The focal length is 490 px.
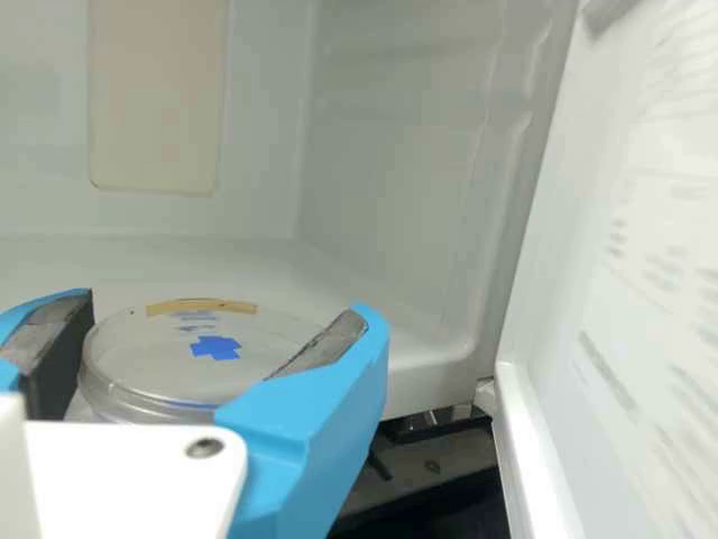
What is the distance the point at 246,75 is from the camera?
450mm

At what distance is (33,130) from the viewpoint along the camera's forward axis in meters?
0.379

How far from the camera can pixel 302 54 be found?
0.470 meters

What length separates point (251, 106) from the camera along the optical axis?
459 millimetres

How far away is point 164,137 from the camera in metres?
0.428

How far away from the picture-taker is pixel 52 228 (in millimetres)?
398

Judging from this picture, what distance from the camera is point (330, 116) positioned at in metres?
0.444

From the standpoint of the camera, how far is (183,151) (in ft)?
1.440

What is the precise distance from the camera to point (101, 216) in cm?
41.6
